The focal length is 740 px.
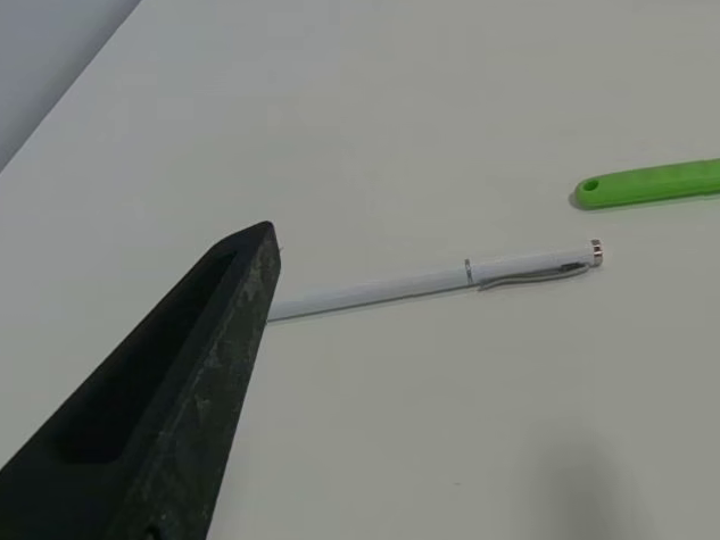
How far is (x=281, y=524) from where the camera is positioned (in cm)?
20.4

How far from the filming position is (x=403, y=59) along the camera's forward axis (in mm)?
400

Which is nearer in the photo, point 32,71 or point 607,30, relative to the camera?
point 607,30

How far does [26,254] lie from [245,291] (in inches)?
10.03

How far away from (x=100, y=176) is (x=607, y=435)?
273 millimetres

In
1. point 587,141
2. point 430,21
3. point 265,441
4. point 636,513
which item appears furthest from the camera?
point 430,21

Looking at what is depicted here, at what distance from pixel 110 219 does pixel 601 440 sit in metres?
0.235

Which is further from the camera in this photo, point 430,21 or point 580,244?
point 430,21

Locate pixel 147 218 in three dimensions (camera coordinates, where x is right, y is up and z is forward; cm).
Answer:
(-8.9, 2.2, 33.5)

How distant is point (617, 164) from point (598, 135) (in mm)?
24

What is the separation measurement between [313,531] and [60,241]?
195 mm

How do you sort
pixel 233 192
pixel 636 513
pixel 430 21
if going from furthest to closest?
pixel 430 21, pixel 233 192, pixel 636 513

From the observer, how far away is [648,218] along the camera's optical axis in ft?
0.847

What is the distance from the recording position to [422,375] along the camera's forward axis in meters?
0.230

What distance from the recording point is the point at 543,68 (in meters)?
0.362

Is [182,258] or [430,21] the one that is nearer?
[182,258]

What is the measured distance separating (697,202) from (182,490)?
9.09 inches

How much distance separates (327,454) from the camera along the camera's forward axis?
0.713 ft

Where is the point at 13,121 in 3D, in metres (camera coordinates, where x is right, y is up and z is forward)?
(-0.182, 0.080, 0.426)

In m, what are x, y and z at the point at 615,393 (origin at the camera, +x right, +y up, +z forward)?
(0.075, -0.036, 0.206)

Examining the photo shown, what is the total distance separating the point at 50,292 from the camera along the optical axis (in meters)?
0.309

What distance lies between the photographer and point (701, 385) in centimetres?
20.1

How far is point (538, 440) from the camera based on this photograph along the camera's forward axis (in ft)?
0.662
